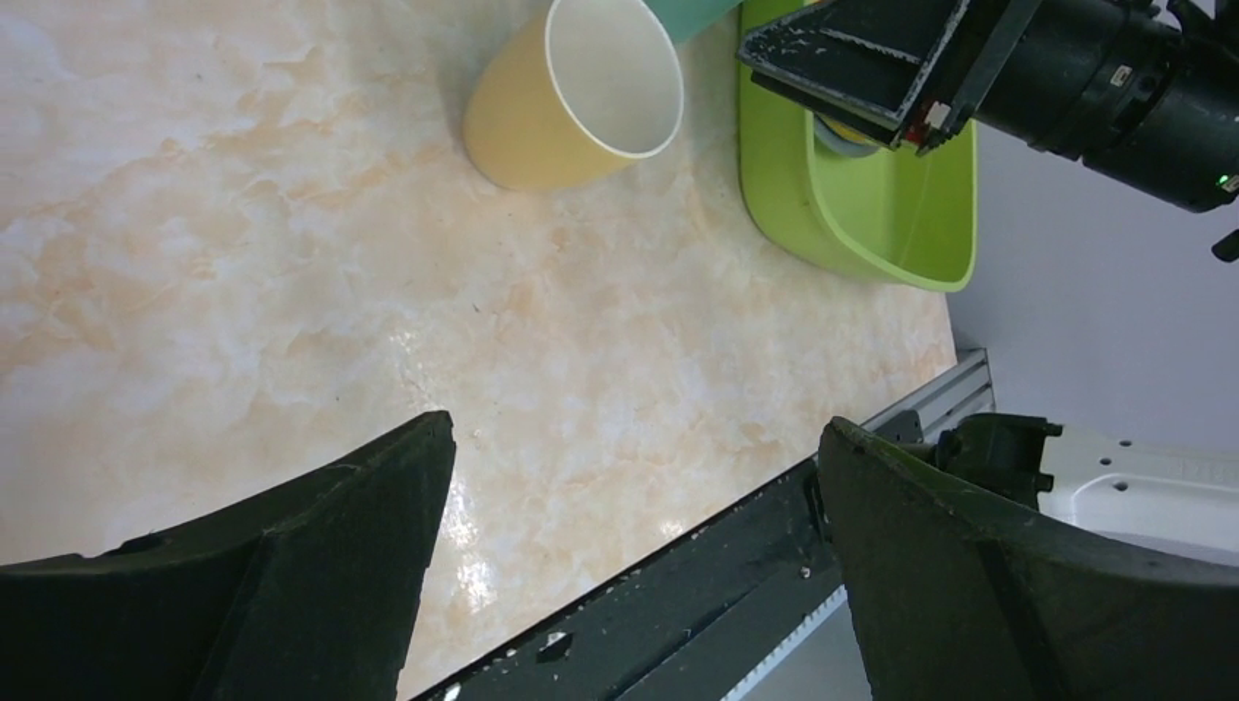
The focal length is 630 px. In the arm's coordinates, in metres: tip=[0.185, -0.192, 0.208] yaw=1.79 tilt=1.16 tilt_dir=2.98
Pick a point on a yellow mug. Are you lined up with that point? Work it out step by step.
Yellow mug: pixel (574, 54)
Where the gripper would land if lowered straight down: (362, 438)
Error right in the image: about 0.073 m
Error up in the image: about 0.195 m
Image right, in the arm's axes = (cos(yaw), sin(yaw)) = (cos(1.79), sin(1.79)) = (-0.217, 0.976)
Image up, in the arm's axes = (-sin(yaw), cos(yaw)) = (-0.976, -0.217)
Move = error right * image right + error up * image up = 0.073 * (-0.217, 0.976) + 0.195 * (-0.976, -0.217) = (-0.206, 0.029) m
Goal = tip + move = (0.185, -0.192) + (-0.206, 0.029) = (-0.021, -0.163) m
Length of the move = sqrt((-0.206)^2 + 0.029^2) = 0.208 m
Lined up (within 0.02 m)? 0.208 >= 0.02, so no
